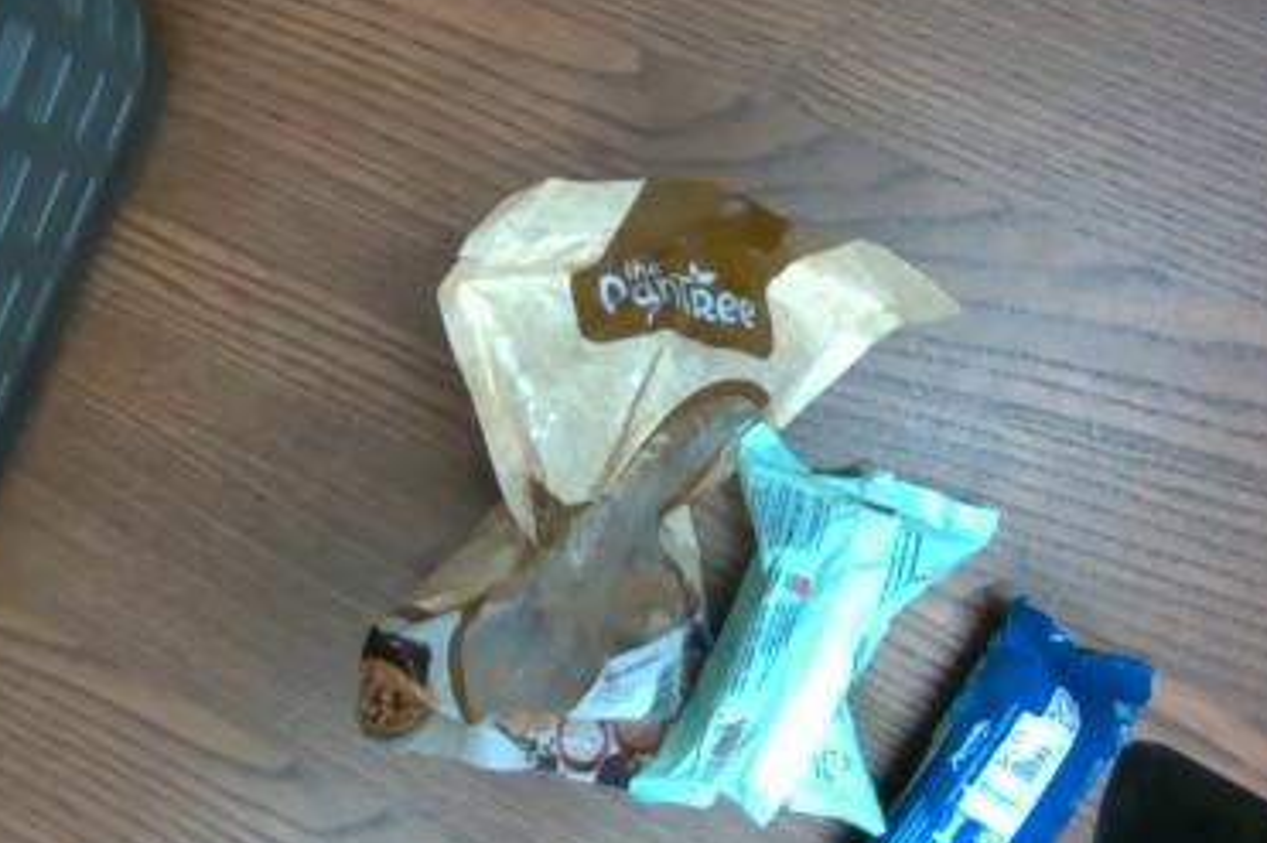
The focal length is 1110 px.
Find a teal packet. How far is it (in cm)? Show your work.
Position in the image: (862, 534)
Endpoints: (748, 813), (871, 476)
Span in pixels = √((871 - 748)² + (813 - 476)²) = 359 px
Physical span ≈ 11.2 cm
Depth = focal length · physical span / span in pixels = 1110 · 11.2 / 359 = 34.6 cm
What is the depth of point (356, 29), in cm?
39.9
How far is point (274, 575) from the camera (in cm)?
40.9
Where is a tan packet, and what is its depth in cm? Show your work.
Position in the image: (657, 319)
Endpoints: (394, 740), (757, 206)
Span in pixels = √((757 - 394)² + (740 - 206)²) = 646 px
Physical span ≈ 18.6 cm
Depth = focal length · physical span / span in pixels = 1110 · 18.6 / 646 = 32.0 cm
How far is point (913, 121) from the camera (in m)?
0.369
